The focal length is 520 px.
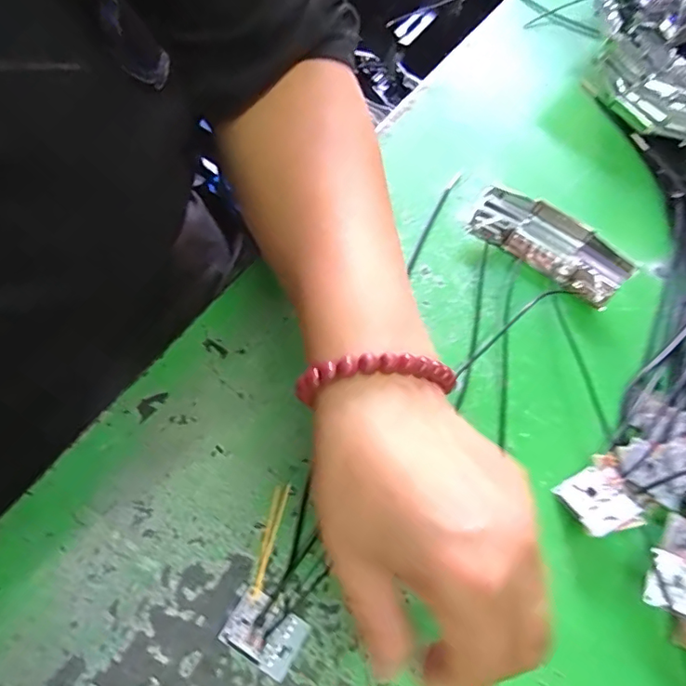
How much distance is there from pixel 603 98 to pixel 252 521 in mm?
402

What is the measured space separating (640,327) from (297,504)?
0.766ft

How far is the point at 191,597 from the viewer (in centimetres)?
23.6

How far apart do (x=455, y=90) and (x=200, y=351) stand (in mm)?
393

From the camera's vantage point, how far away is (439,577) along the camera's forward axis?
0.533ft

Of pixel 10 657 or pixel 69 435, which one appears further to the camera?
pixel 69 435

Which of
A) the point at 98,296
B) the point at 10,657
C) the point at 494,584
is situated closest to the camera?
the point at 494,584

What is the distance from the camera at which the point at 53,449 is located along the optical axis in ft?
0.938

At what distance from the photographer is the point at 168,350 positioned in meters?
0.289

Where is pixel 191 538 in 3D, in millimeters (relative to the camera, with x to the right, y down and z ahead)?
(-71, 92, 246)

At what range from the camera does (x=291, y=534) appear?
251 millimetres

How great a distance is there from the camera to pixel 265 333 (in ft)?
0.981

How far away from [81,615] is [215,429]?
0.098 m

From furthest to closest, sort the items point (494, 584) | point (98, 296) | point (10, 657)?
1. point (98, 296)
2. point (10, 657)
3. point (494, 584)

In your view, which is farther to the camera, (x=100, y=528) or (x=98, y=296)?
(x=98, y=296)

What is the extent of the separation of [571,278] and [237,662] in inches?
10.83

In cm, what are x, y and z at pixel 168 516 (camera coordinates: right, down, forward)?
(-8.3, 8.3, 24.9)

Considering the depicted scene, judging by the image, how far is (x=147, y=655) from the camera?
22.5 cm

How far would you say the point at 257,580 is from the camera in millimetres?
240

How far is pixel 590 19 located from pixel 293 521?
0.460 m

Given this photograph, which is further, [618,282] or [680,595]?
[618,282]

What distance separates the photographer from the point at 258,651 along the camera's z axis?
226 millimetres

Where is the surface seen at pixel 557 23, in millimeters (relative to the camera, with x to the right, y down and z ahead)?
(186, -277, 453)
